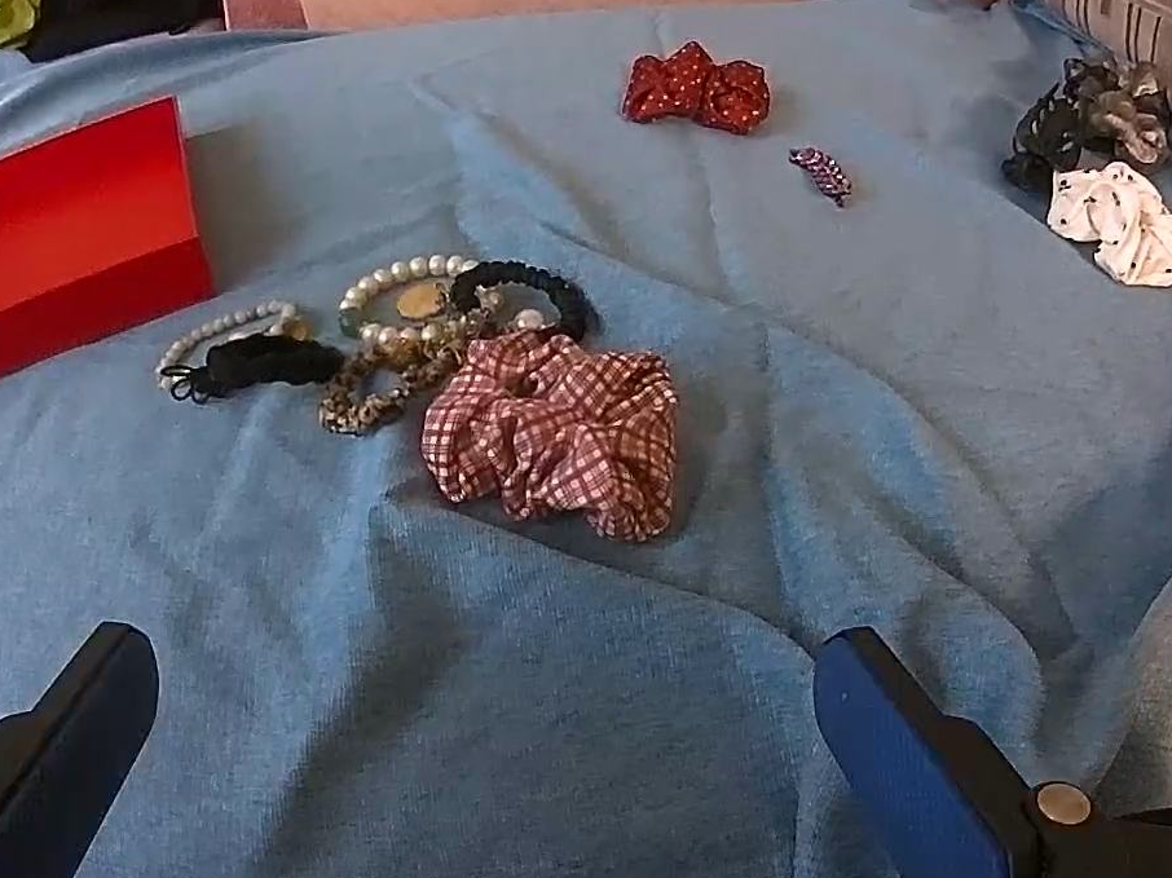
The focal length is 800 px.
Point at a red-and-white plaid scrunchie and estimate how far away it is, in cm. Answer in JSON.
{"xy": [540, 422], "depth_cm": 24.6}
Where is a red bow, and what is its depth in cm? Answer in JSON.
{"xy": [719, 95], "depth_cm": 43.2}
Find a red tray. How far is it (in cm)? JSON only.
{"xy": [65, 241], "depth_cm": 44.6}
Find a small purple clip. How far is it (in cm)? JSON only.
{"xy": [827, 176], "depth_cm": 38.4}
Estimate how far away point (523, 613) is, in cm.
22.6
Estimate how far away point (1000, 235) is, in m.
0.34
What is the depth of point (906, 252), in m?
0.34
